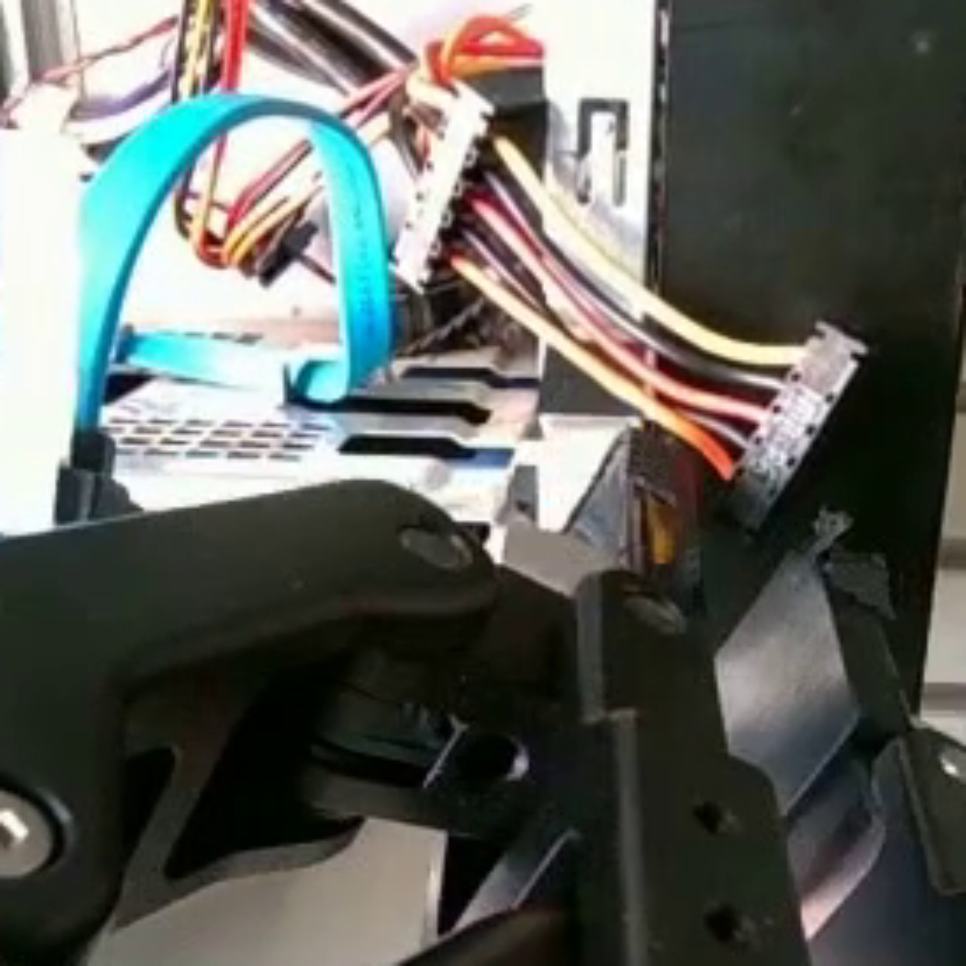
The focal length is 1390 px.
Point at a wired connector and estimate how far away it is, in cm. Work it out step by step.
Position in the image: (824, 369)
Edges: (737, 519), (843, 333)
Span in pixels = sqrt((843 - 737)^2 + (519 - 333)^2) = 214 px
True span: about 2.2 cm
Depth = focal length * true span / span in pixels = 1390 * 2.2 / 214 = 14.3 cm
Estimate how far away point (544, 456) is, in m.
0.171
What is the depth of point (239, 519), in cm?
10.7
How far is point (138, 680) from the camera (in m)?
0.086
